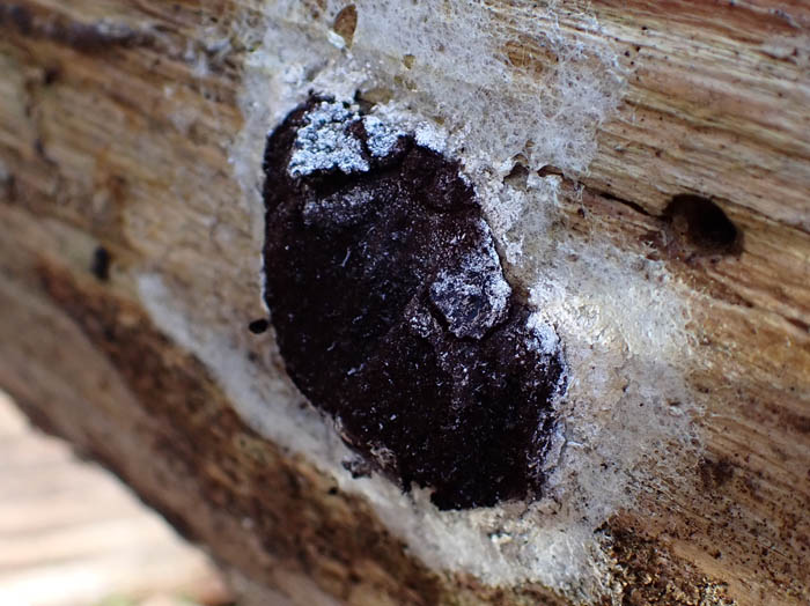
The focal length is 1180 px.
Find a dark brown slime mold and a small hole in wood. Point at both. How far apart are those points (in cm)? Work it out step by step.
Dark brown slime mold: at (403, 309), depth: about 8.0 cm
Small hole in wood: at (701, 226), depth: about 7.5 cm
Offset across the image: about 2.0 cm
Depth offset = 8.0 - 7.5 = 0.5 cm
Total distance = sqrt(offset across the image^2 + depth offset^2) = sqrt(2.0^2 + 0.5^2) = 2.1 cm
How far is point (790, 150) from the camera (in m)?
0.069
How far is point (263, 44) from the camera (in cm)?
8.5
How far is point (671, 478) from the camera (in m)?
0.078
